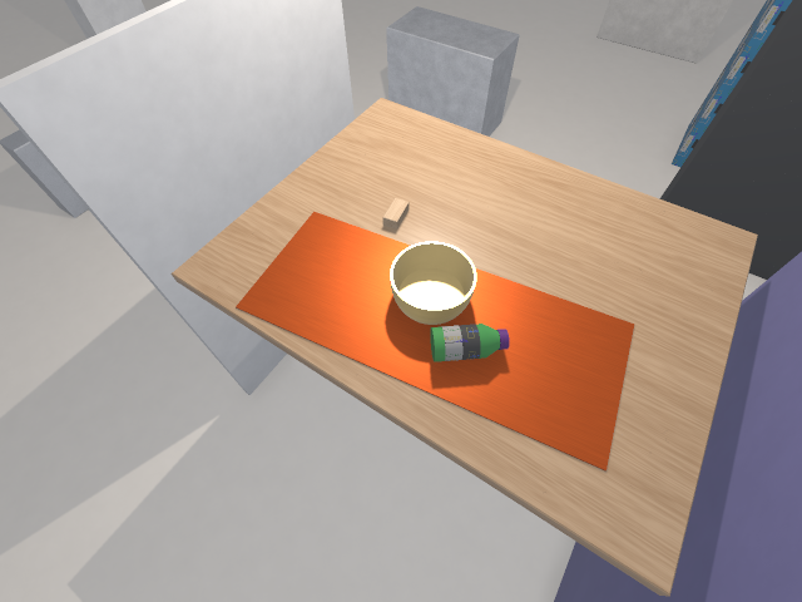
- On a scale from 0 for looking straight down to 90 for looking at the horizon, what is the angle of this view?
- 34 degrees
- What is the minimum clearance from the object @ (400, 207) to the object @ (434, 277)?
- 9.9 centimetres
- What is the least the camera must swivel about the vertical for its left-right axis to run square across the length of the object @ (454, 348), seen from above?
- 86 degrees
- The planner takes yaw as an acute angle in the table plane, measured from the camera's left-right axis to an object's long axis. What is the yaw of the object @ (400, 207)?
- 66 degrees
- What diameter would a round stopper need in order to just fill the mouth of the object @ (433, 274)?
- 12.4 centimetres
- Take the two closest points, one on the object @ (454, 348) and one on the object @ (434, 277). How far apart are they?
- 1.3 centimetres
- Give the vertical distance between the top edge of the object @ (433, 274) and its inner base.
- 5.4 centimetres
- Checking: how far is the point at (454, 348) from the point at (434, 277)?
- 15.7 centimetres
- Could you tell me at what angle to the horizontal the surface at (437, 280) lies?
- 0 degrees
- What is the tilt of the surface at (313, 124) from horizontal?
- 90 degrees
